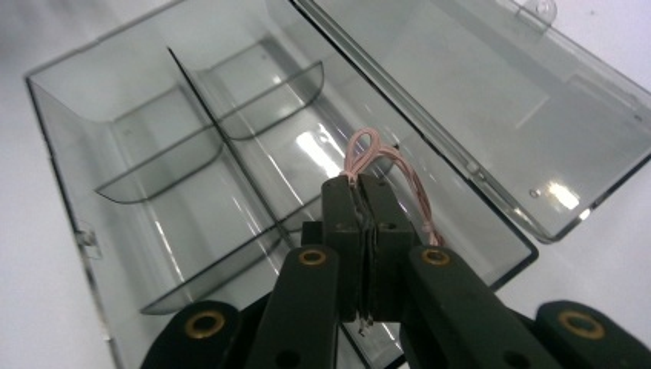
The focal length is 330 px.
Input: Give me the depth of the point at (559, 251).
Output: Maybe 14.0 centimetres.
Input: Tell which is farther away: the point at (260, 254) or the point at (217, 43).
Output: Looks like the point at (217, 43).
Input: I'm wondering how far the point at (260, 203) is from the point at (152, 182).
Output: I get 5.5 centimetres.
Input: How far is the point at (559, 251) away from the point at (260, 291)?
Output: Best guess: 12.8 centimetres.
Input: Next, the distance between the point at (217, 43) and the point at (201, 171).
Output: Straight line: 7.6 centimetres.
